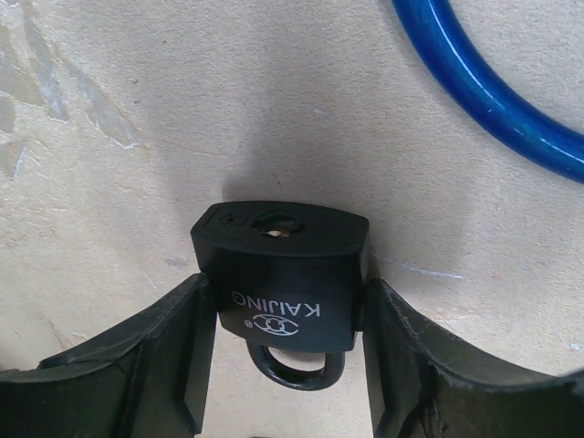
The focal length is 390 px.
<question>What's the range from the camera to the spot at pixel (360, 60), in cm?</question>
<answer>11 centimetres</answer>
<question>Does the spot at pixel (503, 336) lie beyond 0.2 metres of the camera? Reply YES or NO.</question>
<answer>NO</answer>
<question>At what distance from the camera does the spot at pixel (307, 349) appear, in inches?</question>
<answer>5 inches</answer>
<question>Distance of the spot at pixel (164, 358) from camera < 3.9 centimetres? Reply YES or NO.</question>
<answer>NO</answer>
